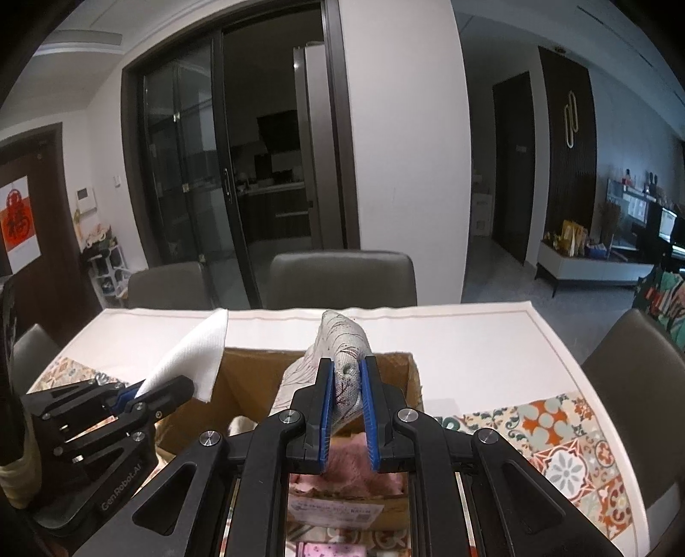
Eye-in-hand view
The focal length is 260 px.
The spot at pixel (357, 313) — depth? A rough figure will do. 57 centimeters
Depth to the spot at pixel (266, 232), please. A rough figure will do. 331 centimeters
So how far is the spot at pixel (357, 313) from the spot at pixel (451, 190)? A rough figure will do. 95 centimeters
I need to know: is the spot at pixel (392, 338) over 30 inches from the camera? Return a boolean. False
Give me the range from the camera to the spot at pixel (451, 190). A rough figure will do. 116 centimeters
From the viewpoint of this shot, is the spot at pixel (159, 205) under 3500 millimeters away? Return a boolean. True
